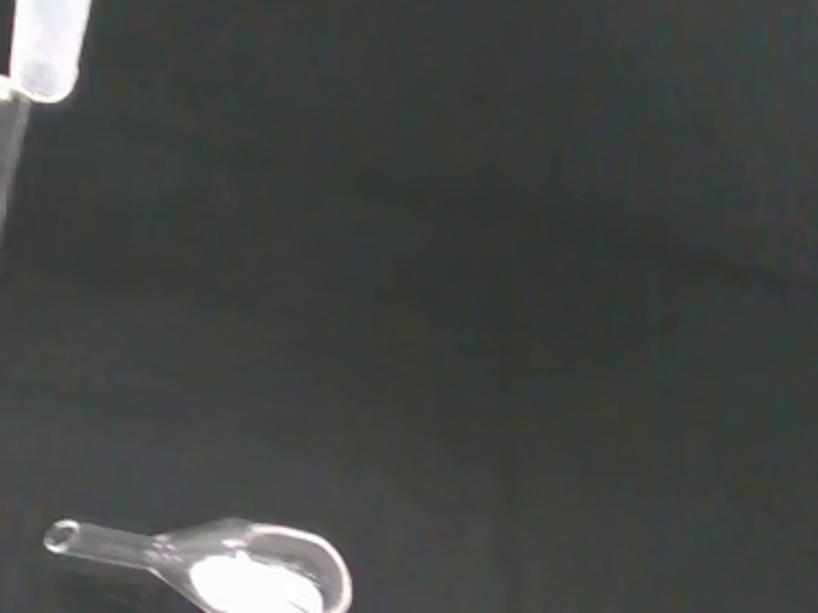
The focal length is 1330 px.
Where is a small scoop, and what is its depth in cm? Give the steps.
Position in the image: (243, 576)
Edges: (44, 537), (350, 591)
Size in the image = √((350 - 44)² + (591 - 537)²) = 311 px
Real size ≈ 11.0 cm
Depth = focal length × real size / size in the image = 1330 × 11.0 / 311 = 47.0 cm
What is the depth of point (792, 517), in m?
0.58
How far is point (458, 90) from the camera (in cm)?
67.1
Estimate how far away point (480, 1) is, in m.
0.72
